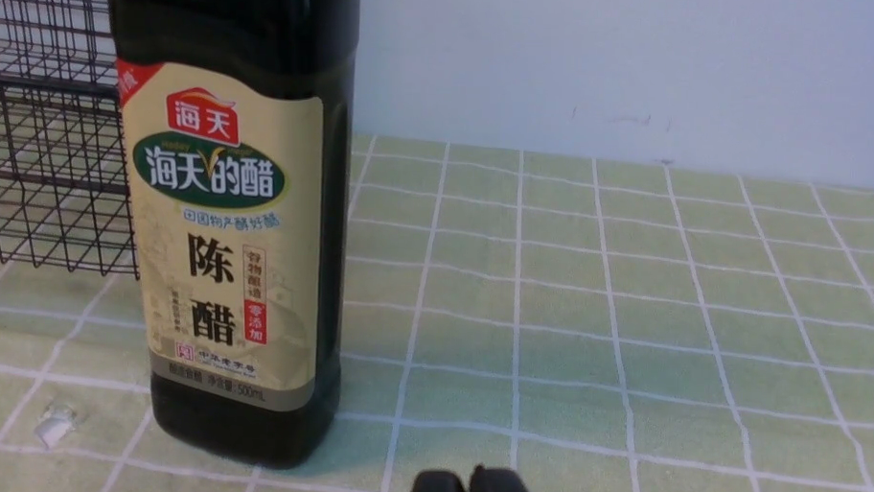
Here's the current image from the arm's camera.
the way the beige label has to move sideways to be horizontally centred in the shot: right.
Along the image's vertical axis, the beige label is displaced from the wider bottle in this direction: down.
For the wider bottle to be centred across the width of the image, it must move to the right.
